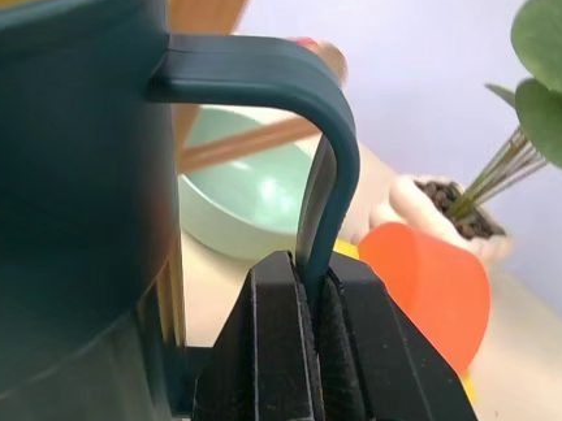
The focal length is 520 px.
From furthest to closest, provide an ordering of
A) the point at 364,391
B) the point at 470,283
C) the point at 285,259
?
the point at 470,283 → the point at 285,259 → the point at 364,391

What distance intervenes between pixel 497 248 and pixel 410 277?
0.18 metres

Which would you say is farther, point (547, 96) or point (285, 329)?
point (547, 96)

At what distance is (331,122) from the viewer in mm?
67

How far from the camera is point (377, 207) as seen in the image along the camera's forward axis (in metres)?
0.45

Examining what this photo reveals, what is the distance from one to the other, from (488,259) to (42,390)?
1.423 feet

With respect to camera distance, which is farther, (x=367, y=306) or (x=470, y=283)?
(x=470, y=283)

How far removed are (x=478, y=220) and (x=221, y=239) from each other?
0.24m

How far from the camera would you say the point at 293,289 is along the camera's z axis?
0.08 metres

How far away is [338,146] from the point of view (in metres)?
0.07

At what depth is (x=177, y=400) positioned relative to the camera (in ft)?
0.35

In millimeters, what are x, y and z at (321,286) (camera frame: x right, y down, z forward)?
(7, 12, 83)

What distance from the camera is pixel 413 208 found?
42.3 centimetres

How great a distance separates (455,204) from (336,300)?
0.40 m

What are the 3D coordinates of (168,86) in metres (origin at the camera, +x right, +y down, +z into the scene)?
(-0.014, -0.016, 0.066)

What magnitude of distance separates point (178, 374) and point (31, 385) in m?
0.04

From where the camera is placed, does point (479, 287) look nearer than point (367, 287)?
No

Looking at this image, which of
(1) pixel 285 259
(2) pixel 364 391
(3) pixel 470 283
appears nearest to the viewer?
(2) pixel 364 391

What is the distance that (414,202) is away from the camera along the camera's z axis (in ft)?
1.39

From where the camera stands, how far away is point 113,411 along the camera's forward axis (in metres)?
0.08

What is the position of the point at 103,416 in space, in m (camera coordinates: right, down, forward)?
(-0.029, 0.034, 0.081)

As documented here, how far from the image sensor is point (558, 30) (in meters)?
0.33
